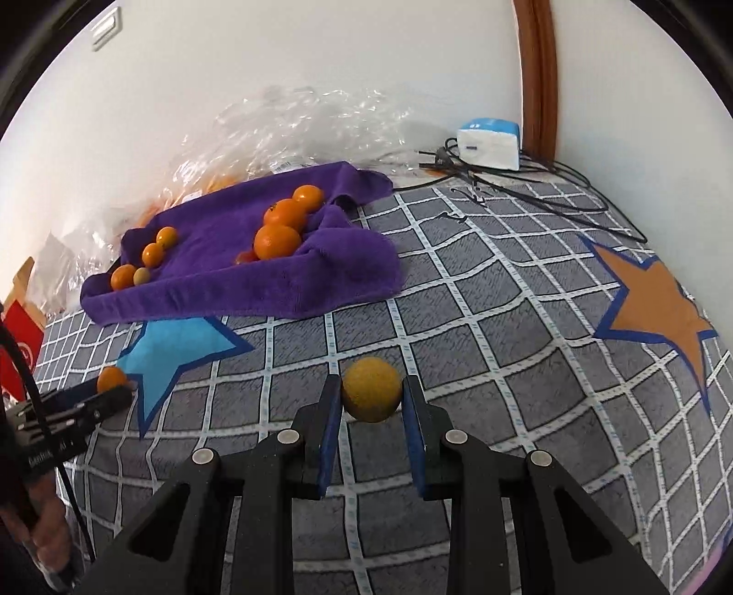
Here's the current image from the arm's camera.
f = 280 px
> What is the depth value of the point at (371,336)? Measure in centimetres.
around 17.0cm
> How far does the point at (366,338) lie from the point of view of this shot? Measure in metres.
around 0.170m
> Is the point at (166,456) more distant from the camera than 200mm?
nope
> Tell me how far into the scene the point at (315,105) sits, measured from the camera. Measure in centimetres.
around 34.2cm
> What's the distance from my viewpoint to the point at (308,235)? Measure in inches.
around 9.8in
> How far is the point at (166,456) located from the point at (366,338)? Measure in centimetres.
around 15.1cm
